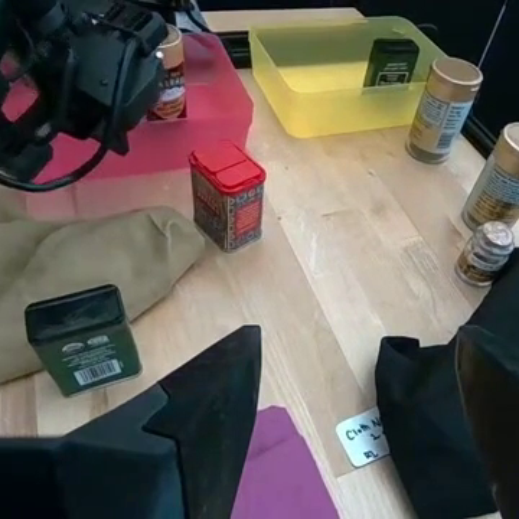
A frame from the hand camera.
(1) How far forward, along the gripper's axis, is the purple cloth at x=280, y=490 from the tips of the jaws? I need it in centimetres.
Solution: 12.9
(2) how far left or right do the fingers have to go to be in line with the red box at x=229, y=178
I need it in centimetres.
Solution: left: 8.5
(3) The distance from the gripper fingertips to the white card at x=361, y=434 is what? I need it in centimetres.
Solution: 27.1
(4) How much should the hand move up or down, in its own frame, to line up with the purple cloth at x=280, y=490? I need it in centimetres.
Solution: down: 18.3
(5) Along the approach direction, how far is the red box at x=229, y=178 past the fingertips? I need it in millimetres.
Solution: 305
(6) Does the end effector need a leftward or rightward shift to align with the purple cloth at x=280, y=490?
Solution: left
